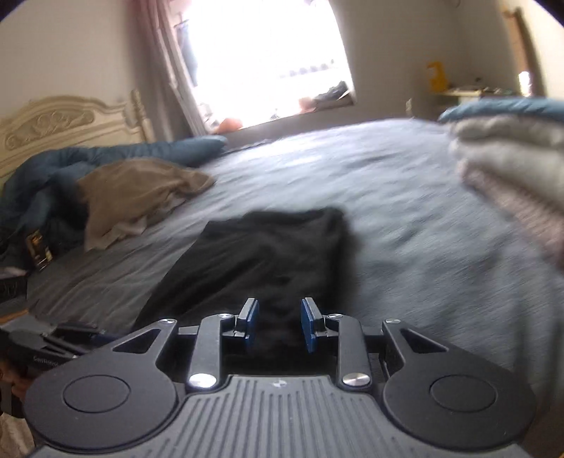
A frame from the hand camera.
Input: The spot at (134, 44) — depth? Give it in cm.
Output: ~169.0 centimeters
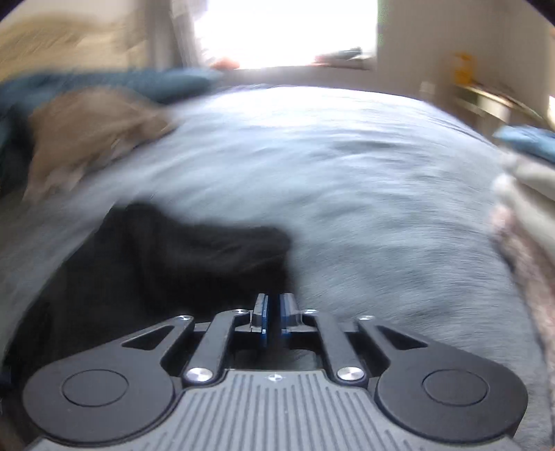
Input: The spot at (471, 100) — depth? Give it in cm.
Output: ~124.4 centimeters
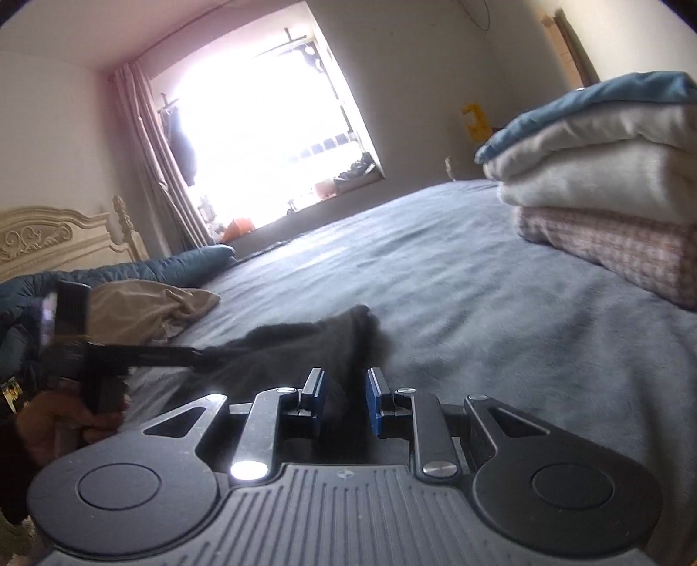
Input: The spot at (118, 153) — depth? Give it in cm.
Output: ~187.9 centimeters
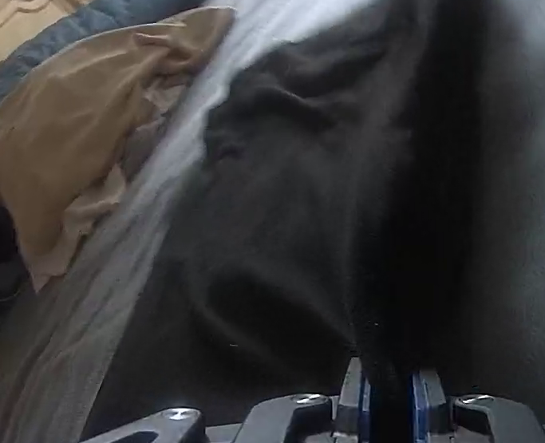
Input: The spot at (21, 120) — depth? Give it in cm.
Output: ~85.6 centimeters
